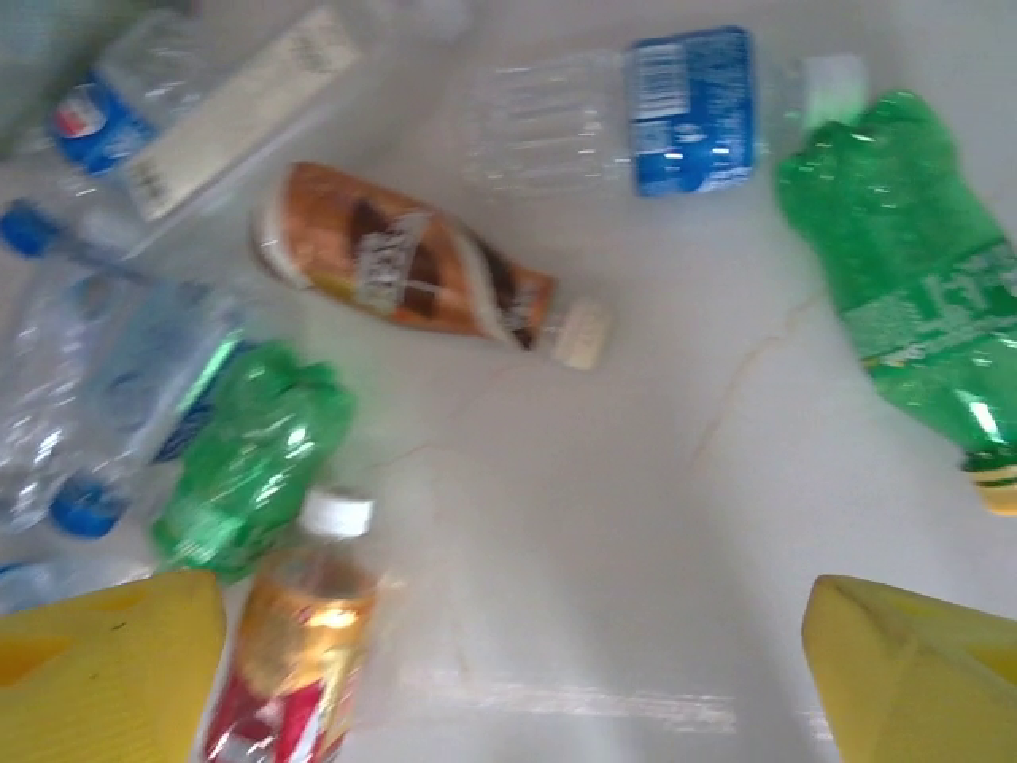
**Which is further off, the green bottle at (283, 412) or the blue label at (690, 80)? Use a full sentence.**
Out of the green bottle at (283, 412) and the blue label at (690, 80), the one further from the camera is the green bottle.

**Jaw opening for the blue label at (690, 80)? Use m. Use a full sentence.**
The estimated width of the blue label at (690, 80) is 0.045 m.

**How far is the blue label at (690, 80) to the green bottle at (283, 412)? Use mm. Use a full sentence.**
The direct distance between the blue label at (690, 80) and the green bottle at (283, 412) works out to 215 mm.

